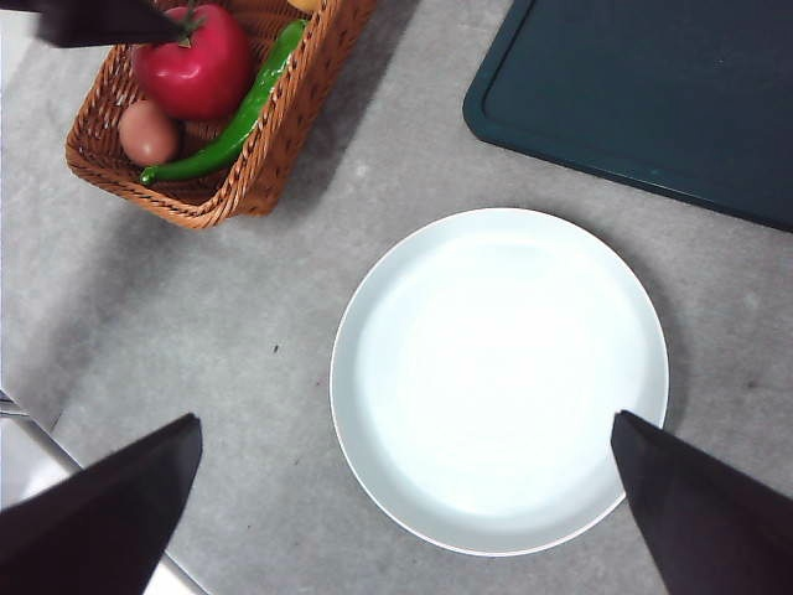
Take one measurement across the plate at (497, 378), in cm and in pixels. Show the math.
Actual size: about 18.4 cm
Opposite edges: (414, 535), (579, 226)
Size in the image = sqrt((579 - 414)^2 + (535 - 226)^2) = 350 px
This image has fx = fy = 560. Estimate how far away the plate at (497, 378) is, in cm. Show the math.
Depth = focal length * actual size / size in the image = 560 * 18.4 / 350 = 29.4 cm
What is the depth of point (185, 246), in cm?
44.1
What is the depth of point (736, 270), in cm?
28.1
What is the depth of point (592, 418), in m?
0.28
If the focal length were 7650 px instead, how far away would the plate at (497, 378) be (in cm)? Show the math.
Depth = focal length * actual size / size in the image = 7650 * 18.4 / 350 = 402.2 cm
